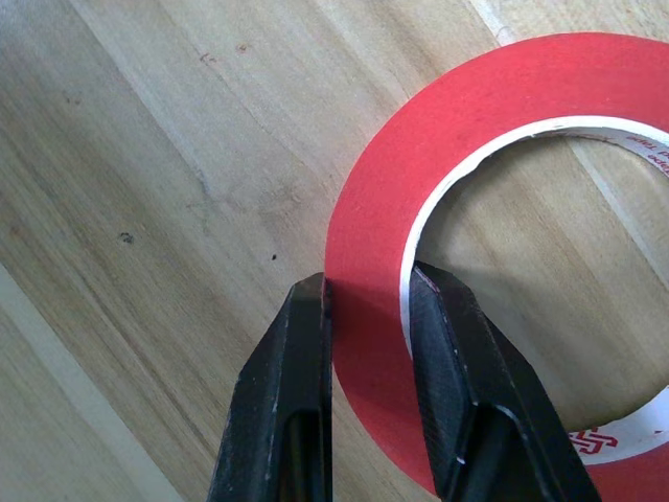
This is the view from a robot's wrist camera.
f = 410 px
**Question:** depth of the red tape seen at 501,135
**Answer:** 3.6 in.

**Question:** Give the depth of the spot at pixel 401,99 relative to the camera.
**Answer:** 4.2 in.

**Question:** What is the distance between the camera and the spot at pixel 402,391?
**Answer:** 3.7 in.

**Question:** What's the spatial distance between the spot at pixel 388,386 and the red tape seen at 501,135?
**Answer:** 2.5 in.

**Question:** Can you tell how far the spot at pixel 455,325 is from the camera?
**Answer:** 2.8 in.

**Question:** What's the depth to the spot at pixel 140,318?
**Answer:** 4.5 in.

